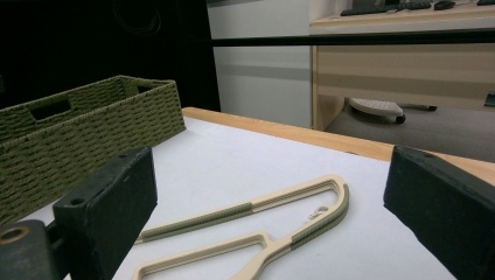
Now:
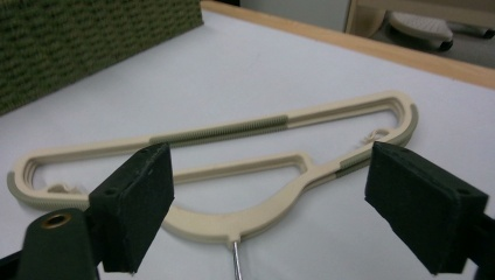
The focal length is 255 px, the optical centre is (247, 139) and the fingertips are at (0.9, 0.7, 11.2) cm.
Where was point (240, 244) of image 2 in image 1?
out of view
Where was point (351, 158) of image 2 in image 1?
[301, 232]
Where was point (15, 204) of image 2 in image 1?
out of view
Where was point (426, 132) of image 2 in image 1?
[359, 204]
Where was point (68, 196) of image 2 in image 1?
out of view
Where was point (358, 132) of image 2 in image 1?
[308, 210]
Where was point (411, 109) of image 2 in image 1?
[344, 188]
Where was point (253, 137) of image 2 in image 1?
[226, 222]
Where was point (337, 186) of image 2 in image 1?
[293, 257]
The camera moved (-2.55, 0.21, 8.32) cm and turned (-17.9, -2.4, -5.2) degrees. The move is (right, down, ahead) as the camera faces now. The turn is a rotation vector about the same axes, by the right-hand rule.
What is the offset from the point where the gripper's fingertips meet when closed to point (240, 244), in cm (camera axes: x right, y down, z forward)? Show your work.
In image 1: out of view, so can't triangulate
Depth by eye: about 19.4 cm
Right of the camera = (x - centre x) * depth / focal length = (240 - 247) * 19.4 / 255 = -0.5 cm
Down from the camera = (y - centre y) * depth / focal length = (244 - 139) * 19.4 / 255 = 8.0 cm
From the fingertips = (right, down, depth) - fingertips = (-0.5, 8.0, 19.4) - (0.9, 0.7, 11.2) = (-1.4, 7.3, 8.2) cm
Would the fingertips close on that exact spot? no
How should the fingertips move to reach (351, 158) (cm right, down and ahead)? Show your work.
In image 1: (301, 232)
Lens distortion: small
Without the rotation = (301, 232) rotated by (17.9, 2.4, 5.2) degrees = (304, 154)
Shift in x = 304 - 351 = -47 px
Pixels from centre = 304 - 247 = 57 px
Depth = (focal length * move right - pixels from centre * move ahead) / shift = (255 * (-2.55) - 57 * 8.32) / (-47) = (-650.25 - 474.24) / (-47) = -1124.49 / (-47) = 23.9 cm
Right of the camera: about 9.9 cm
Down from the camera: about 1.7 cm
From the fingertips = (right, down, depth) - fingertips = (9.9, 1.7, 23.9) - (0.9, 0.7, 11.2) = (9.0, 1.0, 12.7) cm
Would the fingertips close on that exact spot? no
